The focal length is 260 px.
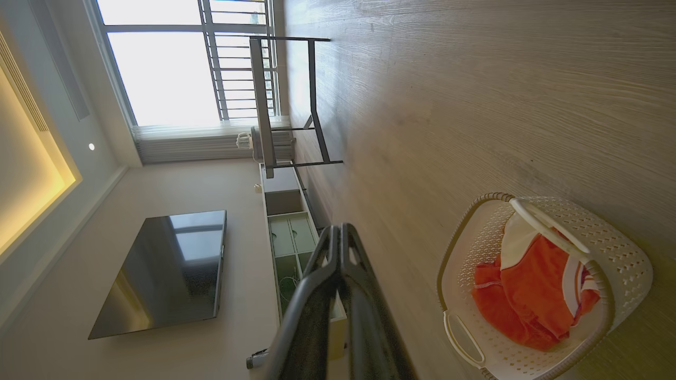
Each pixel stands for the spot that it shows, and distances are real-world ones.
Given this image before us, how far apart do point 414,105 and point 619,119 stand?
660 millimetres

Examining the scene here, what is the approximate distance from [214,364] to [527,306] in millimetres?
1670

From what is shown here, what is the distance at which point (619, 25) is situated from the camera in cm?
35.2

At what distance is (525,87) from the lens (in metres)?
0.519

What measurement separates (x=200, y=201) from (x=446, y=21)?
9.343ft

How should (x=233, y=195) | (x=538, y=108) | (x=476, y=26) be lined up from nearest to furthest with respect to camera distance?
1. (x=538, y=108)
2. (x=476, y=26)
3. (x=233, y=195)

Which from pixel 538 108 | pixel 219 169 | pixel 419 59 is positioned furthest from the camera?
pixel 219 169

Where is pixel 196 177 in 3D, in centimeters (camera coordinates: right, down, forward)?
(-176.3, -17.6, 333.8)

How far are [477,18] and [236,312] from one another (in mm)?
1970

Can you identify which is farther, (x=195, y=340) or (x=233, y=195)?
(x=233, y=195)

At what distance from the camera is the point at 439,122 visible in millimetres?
825

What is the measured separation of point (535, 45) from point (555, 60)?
5.9cm

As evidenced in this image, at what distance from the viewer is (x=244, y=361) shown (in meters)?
1.503

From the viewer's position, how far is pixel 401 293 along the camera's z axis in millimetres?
1169

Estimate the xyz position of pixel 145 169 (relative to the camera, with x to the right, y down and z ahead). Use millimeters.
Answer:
(-2593, -307, 3553)

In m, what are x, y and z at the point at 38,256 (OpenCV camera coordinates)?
(-2.454, 0.539, 2.064)

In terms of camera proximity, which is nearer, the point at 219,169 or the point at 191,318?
the point at 191,318

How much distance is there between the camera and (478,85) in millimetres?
650

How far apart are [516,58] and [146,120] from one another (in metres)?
4.456

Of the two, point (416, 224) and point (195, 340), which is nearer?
point (416, 224)

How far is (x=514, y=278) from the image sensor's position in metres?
0.451

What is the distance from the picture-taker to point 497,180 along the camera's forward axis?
0.606m

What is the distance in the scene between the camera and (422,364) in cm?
100.1
